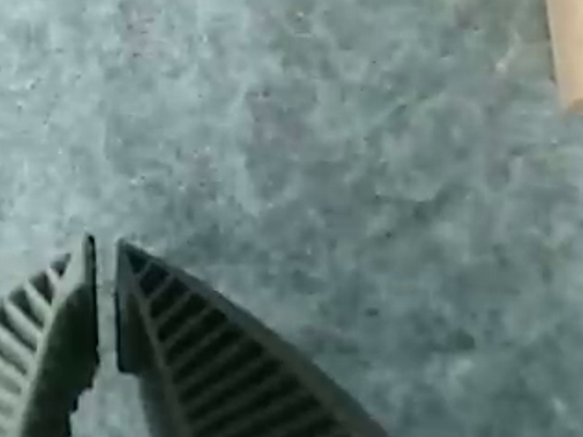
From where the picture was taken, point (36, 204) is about 15.6 cm away.
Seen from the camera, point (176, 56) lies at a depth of 16.1 cm.
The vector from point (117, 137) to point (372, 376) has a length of 6.4 cm.
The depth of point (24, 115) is 15.7 cm.
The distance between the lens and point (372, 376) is 15.6 cm.
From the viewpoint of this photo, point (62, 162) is 15.7 cm away.
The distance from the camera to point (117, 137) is 15.9 cm.
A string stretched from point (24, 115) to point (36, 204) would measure 1.8 cm.
